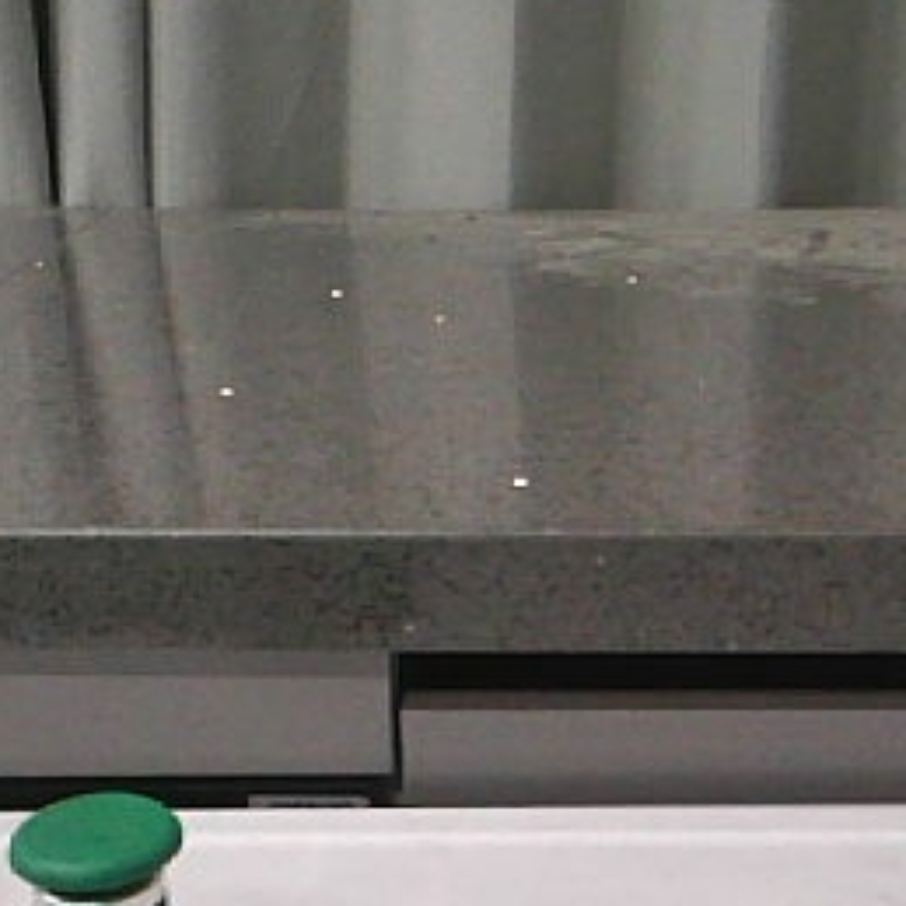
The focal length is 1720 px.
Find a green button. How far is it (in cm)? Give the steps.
Pixel: (96, 841)
Endpoints: (10, 858), (180, 829)
Size in pixels = sqrt((180 - 10)^2 + (858 - 829)^2) = 172 px
True size: about 3.8 cm
Distance = focal length * true size / size in pixels = 1720 * 3.8 / 172 = 38.0 cm
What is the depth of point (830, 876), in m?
0.530
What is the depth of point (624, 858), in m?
0.538
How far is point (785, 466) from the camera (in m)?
0.587
